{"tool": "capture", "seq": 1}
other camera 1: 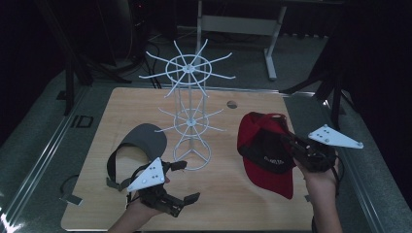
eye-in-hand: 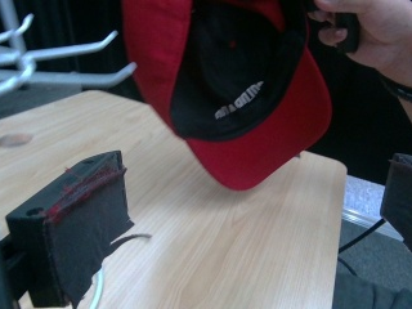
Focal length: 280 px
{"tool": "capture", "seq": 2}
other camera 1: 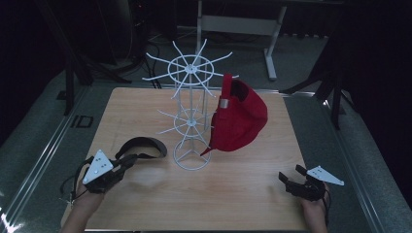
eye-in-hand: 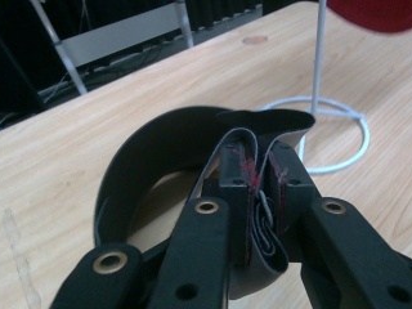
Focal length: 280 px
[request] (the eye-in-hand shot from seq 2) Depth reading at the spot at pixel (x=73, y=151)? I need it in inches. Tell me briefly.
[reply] Depth: 14.6 in.
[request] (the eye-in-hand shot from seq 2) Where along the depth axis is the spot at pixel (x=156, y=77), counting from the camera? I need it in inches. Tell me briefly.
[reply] It's about 19.4 in away.
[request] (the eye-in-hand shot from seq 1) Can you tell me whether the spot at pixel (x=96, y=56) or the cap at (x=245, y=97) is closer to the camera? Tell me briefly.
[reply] the cap at (x=245, y=97)
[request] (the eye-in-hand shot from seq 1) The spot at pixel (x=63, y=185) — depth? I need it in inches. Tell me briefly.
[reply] Approximately 2.8 in.
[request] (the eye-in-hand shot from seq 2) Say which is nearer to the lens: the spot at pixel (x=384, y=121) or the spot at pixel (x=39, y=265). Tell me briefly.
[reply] That's the spot at pixel (x=39, y=265).
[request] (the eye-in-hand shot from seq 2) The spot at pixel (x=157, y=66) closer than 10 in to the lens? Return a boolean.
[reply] False
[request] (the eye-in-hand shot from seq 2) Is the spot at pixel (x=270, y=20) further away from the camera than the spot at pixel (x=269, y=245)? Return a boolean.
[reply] True
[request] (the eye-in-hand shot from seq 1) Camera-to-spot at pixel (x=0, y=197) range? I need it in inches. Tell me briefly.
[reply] Roughly 14.4 in.
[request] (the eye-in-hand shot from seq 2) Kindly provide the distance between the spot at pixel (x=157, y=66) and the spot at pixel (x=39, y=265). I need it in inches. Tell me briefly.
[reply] Just about 15.2 in.
